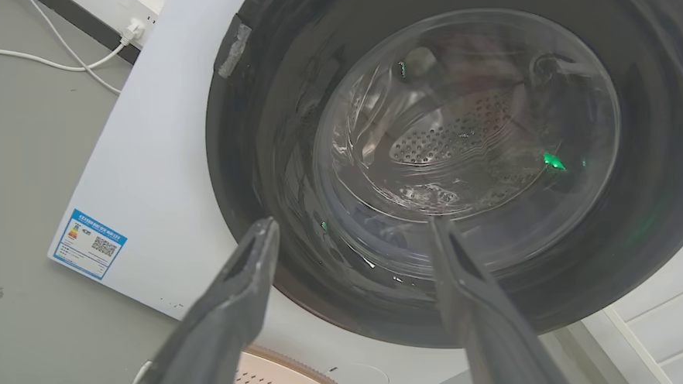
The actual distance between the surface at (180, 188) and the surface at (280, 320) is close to 24.6 cm.
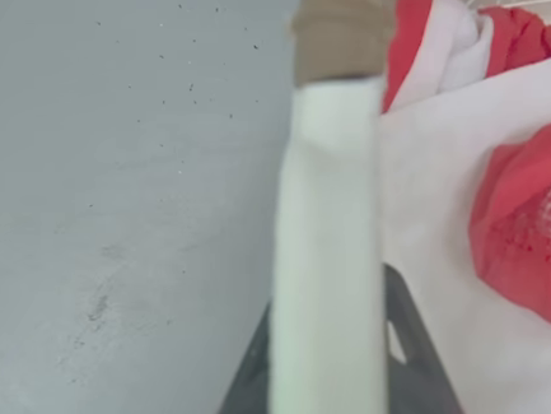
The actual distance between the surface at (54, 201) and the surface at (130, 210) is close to 5.3 cm.
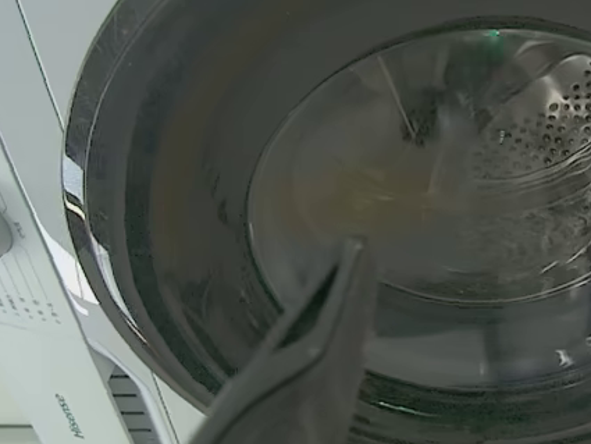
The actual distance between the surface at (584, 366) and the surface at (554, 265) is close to 8.8 cm.
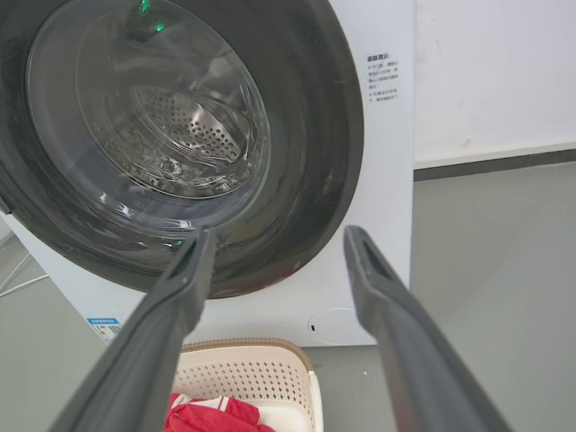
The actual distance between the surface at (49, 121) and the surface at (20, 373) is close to 69.4 cm.
